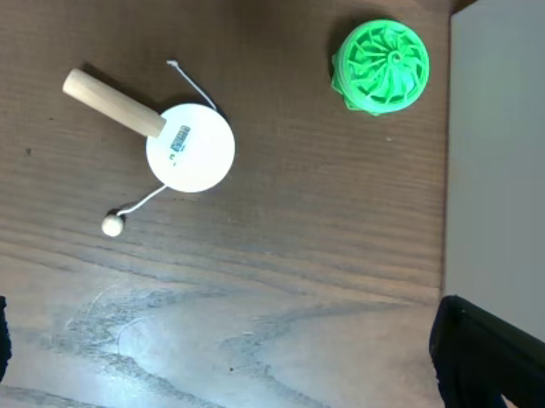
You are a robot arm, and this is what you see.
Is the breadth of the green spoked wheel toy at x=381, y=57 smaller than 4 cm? No
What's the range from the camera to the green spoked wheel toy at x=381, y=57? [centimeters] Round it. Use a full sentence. Relative to the camera, the green spoked wheel toy at x=381, y=57 sits at a depth of 24 cm.
